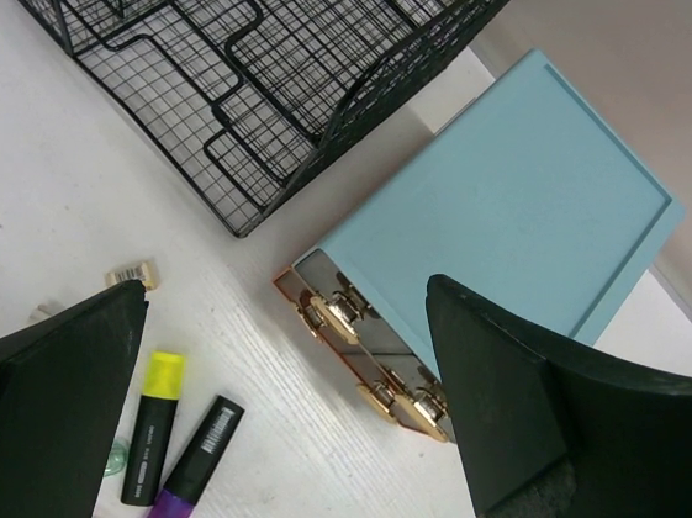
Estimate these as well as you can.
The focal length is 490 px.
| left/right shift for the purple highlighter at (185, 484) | left: 3 inches |
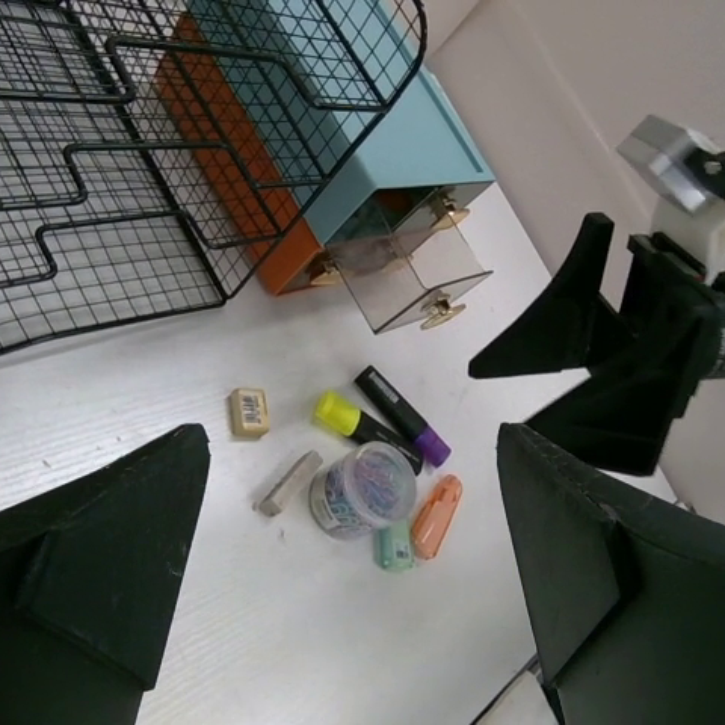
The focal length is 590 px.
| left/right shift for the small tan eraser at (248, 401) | left: 3 inches |
